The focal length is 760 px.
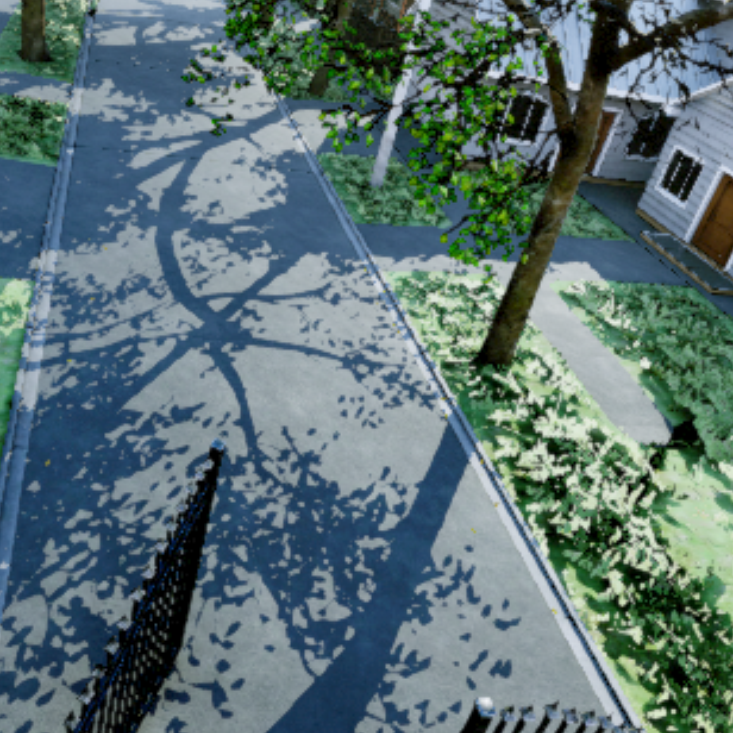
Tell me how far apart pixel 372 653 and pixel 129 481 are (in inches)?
145

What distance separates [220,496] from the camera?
409 inches

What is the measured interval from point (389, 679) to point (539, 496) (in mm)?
4142

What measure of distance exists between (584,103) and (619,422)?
18.5 ft

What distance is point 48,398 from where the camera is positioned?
35.8ft

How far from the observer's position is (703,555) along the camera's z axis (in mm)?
11862

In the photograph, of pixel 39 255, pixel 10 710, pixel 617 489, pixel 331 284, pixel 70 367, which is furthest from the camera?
pixel 331 284

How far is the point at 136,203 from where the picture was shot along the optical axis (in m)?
16.6

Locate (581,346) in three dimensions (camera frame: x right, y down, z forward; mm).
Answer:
(4211, -540, 16137)

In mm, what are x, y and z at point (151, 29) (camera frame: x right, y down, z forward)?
(-9232, -14445, 29996)

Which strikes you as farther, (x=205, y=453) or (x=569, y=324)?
(x=569, y=324)

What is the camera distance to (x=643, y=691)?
10.00 metres

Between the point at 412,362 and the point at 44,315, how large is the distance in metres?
6.62

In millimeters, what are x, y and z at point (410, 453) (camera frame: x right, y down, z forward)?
(590, 1236, 12188)

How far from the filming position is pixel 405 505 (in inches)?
443

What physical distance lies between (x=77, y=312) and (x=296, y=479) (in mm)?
5010

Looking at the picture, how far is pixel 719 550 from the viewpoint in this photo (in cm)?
1198

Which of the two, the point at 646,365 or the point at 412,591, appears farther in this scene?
the point at 646,365

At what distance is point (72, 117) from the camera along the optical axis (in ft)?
65.5

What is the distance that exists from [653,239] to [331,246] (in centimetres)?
948

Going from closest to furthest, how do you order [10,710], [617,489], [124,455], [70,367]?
[10,710], [124,455], [70,367], [617,489]

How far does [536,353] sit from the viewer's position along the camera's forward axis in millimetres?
15489

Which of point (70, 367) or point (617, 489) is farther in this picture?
point (617, 489)
